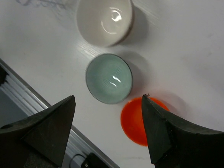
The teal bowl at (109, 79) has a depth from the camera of 0.371 m.
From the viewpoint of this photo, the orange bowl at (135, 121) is 0.357 m away.
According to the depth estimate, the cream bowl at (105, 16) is 0.351 m from the camera.
